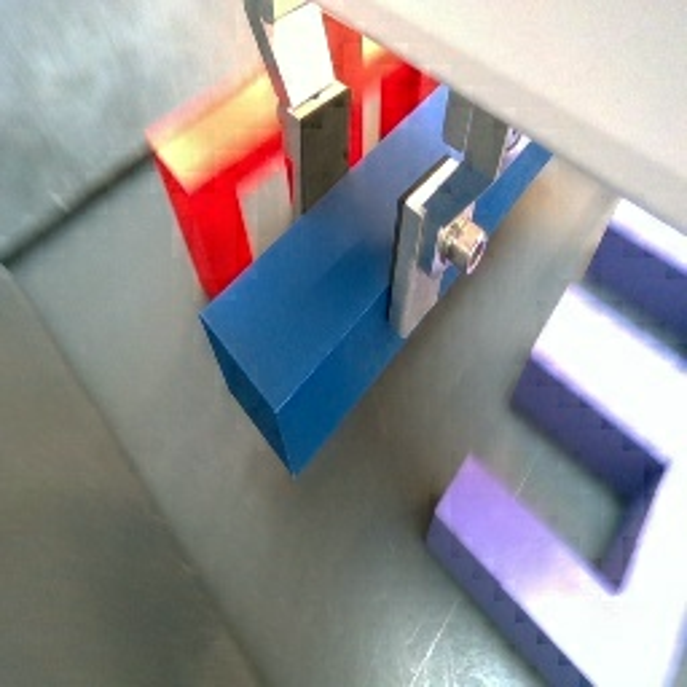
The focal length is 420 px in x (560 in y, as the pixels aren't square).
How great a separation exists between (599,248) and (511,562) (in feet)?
0.437

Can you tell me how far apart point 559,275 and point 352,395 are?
127 millimetres

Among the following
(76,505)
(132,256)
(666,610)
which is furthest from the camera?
(132,256)

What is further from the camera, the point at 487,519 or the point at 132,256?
the point at 132,256

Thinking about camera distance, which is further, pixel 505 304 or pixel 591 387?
pixel 505 304

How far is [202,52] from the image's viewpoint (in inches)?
11.23

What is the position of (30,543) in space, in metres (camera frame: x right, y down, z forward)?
(-0.094, 0.046, 0.129)

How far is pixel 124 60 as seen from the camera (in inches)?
10.32

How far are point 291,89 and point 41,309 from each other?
17.0cm

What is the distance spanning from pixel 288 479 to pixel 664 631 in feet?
0.422

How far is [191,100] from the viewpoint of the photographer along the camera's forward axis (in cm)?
28.2

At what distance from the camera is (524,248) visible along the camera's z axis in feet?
0.739

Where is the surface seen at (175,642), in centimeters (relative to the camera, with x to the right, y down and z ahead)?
(-5.0, 7.0, 13.1)

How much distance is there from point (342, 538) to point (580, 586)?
8.2cm

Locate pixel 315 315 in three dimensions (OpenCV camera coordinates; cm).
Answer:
(-0.7, -0.8, 14.5)

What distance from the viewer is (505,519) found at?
135mm

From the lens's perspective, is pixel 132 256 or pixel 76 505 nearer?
pixel 76 505

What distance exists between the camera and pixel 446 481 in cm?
17.2

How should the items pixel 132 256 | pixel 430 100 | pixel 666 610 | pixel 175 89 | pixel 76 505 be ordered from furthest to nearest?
1. pixel 175 89
2. pixel 132 256
3. pixel 430 100
4. pixel 76 505
5. pixel 666 610

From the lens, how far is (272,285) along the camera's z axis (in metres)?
0.153

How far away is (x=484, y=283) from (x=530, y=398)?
0.189 ft

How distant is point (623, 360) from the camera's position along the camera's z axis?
0.158 metres

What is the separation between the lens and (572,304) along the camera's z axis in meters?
0.170
